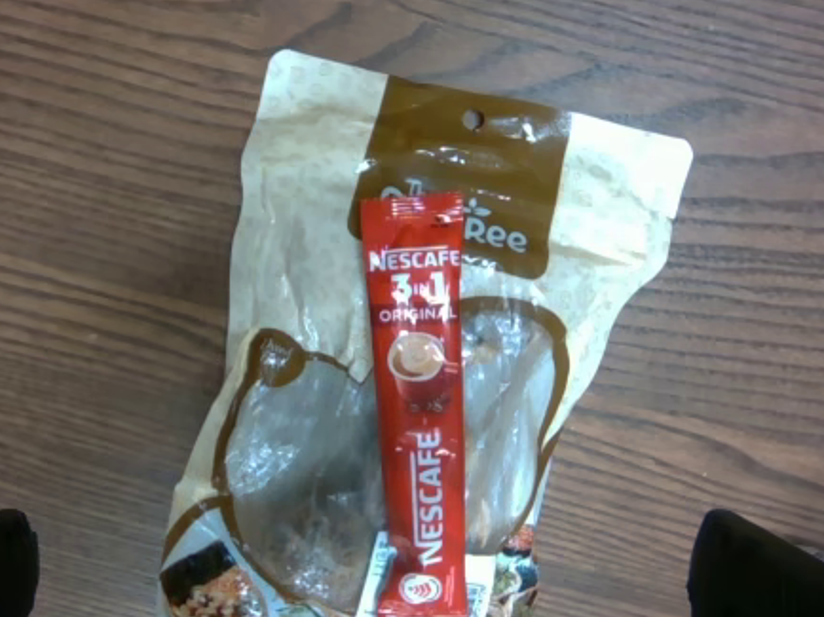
> Say whether the arm needs to shift left or right to align with the snack pouch at x=568, y=181.
Right, that's it.
> which direction should the robot hand go, and how much, to face the red Nescafe stick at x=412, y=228 straight on
20 millimetres to the right and 13 millimetres up, roughly.
> In gripper-forward terms, how far away is the snack pouch at x=568, y=181 from the tips?
About 148 millimetres along the axis.
